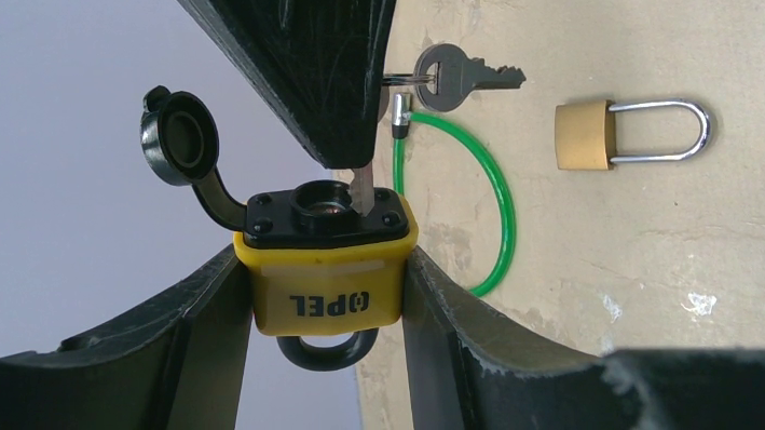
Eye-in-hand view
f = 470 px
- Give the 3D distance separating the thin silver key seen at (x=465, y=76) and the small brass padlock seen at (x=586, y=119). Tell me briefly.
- Just about 12.1 inches.
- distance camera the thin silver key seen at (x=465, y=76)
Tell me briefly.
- 4.7 inches or so.
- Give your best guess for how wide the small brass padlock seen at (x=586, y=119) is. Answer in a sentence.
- I'd put it at 1.8 inches.
